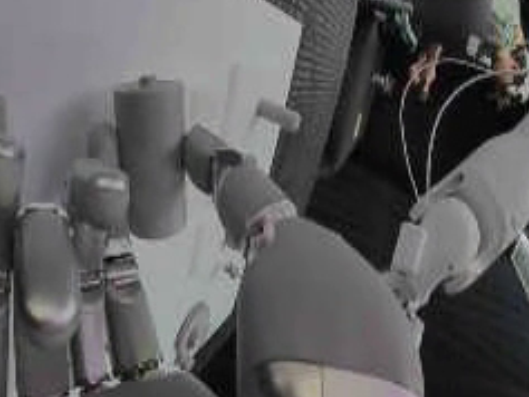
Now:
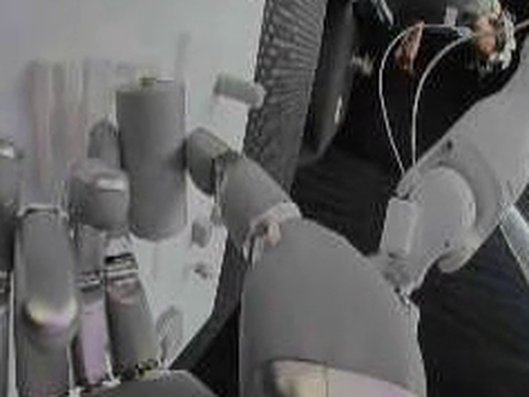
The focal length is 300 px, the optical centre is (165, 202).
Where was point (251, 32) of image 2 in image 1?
[287, 59]
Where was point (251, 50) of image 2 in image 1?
[286, 75]
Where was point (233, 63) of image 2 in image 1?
[270, 88]
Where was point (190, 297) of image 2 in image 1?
[215, 298]
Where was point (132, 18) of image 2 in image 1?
[194, 49]
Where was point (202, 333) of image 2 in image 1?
[220, 333]
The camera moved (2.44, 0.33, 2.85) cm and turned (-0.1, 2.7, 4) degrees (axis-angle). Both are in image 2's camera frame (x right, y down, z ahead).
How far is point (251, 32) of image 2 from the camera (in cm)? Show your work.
Match in image 1: (287, 59)
Lens distortion: too large to triangulate
Estimated depth ≈ 29.1 cm
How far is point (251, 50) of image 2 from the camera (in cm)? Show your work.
Match in image 1: (286, 75)
Lens distortion: too large to triangulate
Estimated depth ≈ 30.2 cm
